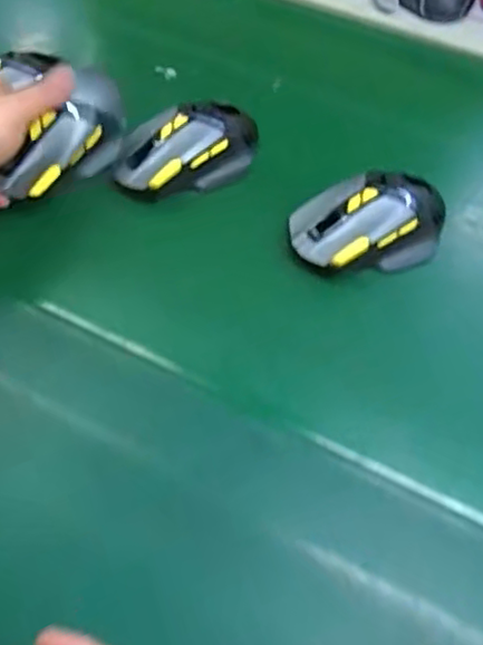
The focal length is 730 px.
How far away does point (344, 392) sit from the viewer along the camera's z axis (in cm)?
45.8

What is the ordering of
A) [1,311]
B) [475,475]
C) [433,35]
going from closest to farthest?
[475,475] < [1,311] < [433,35]

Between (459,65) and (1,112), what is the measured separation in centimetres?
39.8

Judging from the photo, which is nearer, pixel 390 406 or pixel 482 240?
pixel 390 406

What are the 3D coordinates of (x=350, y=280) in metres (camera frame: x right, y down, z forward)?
(0.076, -0.030, 0.500)

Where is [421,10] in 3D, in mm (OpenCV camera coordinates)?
(170, -294, 642)

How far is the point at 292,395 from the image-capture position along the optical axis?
18.03 inches

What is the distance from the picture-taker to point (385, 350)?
475mm

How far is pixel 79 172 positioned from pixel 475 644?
38.4 centimetres

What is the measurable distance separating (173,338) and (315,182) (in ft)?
0.553

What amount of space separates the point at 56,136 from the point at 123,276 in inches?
4.25

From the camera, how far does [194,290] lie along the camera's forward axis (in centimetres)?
50.5

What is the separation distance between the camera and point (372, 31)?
25.30 inches

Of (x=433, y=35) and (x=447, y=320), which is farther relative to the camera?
(x=433, y=35)

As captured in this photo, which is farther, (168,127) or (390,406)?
(168,127)

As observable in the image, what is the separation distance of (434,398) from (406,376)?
21 mm

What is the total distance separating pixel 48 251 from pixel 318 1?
14.34 inches

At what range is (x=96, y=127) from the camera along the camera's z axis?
50.7 cm

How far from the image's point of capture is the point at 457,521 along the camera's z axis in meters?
0.419

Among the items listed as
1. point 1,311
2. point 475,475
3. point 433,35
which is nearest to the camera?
point 475,475

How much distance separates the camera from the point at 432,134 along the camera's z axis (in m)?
0.578

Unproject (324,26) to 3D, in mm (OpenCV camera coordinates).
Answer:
(79, -282, 655)

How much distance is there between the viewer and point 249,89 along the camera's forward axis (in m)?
0.600
